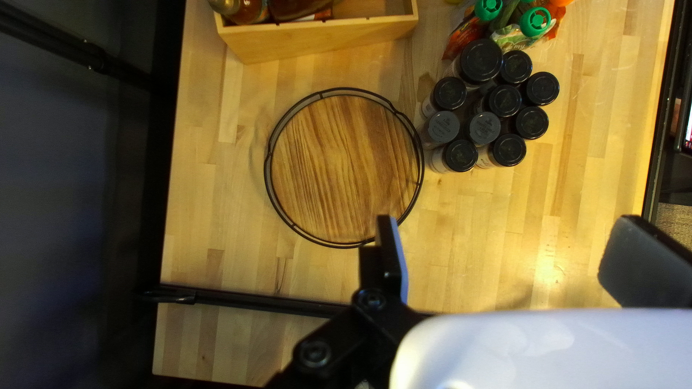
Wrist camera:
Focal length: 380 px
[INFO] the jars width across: 5.0 cm
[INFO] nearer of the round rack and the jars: The jars
